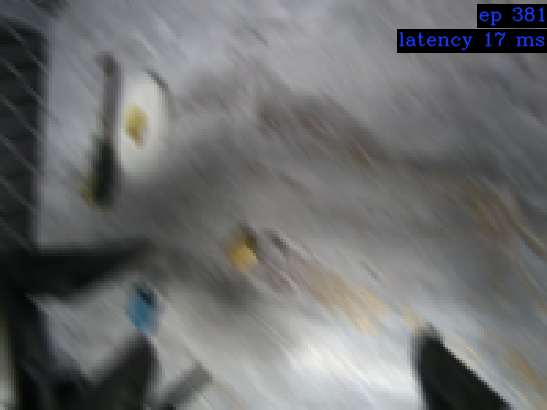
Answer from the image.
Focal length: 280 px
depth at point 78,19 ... 54.0 centimetres
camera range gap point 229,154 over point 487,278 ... 12.6 centimetres
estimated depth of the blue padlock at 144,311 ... 32.1 centimetres
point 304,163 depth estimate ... 22.2 centimetres
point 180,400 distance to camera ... 17.5 centimetres
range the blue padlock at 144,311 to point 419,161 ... 31.4 centimetres
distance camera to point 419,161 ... 17.0 centimetres
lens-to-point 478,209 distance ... 15.1 centimetres
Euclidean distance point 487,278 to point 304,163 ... 13.8 centimetres
